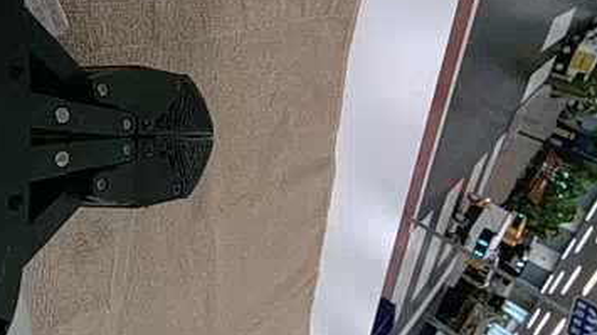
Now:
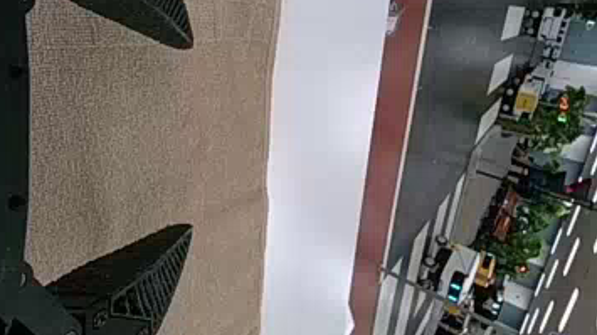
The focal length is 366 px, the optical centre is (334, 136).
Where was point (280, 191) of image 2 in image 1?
[344, 159]
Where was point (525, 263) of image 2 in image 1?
[557, 227]
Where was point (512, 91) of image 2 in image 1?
[569, 49]
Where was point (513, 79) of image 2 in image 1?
[572, 36]
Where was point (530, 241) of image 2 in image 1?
[565, 206]
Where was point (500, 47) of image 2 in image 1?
[562, 0]
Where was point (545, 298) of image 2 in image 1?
[573, 263]
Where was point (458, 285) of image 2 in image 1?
[485, 241]
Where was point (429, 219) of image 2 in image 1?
[464, 177]
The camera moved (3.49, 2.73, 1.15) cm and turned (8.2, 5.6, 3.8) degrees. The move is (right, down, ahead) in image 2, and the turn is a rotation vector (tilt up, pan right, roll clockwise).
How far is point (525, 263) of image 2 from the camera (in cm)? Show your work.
In image 1: (557, 227)
Lens distortion: small
Corrected for the turn = (557, 227) rotated by (-8.2, -5.6, -3.8) degrees = (526, 264)
Shift in x = 526 - 525 = 1 px, too small to triangulate
Estimated depth: about 992.1 cm
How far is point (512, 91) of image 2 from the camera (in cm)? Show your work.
In image 1: (569, 49)
Lens distortion: small
Corrected for the turn = (569, 49) rotated by (-8.2, -5.6, -3.8) degrees = (512, 93)
Shift in y = 93 - 91 = 2 px, too small to triangulate
Estimated depth: about 803.1 cm
